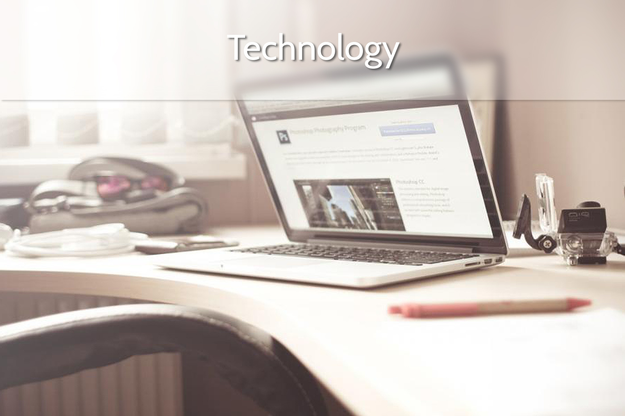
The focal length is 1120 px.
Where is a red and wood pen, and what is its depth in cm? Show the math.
Location: (488, 308)
Opposite edges: (389, 312), (589, 303)
Span in the image = sqrt((589 - 389)^2 + (312 - 303)^2) = 200 px
True span: about 16.1 cm
Depth = focal length * true span / span in the image = 1120 * 16.1 / 200 = 90.2 cm
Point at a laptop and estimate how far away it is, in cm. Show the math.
Location: (367, 181)
Opposite edges: (155, 256), (482, 158)
Span in the image = sqrt((482 - 155)^2 + (256 - 158)^2) = 341 px
True span: about 37.4 cm
Depth = focal length * true span / span in the image = 1120 * 37.4 / 341 = 122.8 cm
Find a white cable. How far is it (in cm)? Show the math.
Location: (76, 241)
Opposite edges: (4, 247), (145, 236)
Span in the image = sqrt((145 - 4)^2 + (247 - 236)^2) = 141 px
True span: about 17.6 cm
Depth = focal length * true span / span in the image = 1120 * 17.6 / 141 = 139.8 cm
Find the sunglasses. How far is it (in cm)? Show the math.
Location: (128, 185)
Opposite edges: (95, 187), (169, 183)
Span in the image = sqrt((169 - 95)^2 + (187 - 183)^2) = 74 px
True span: about 11.1 cm
Depth = focal length * true span / span in the image = 1120 * 11.1 / 74 = 168.0 cm
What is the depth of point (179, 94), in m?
1.934
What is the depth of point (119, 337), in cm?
96.5
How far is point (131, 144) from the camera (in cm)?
191.9
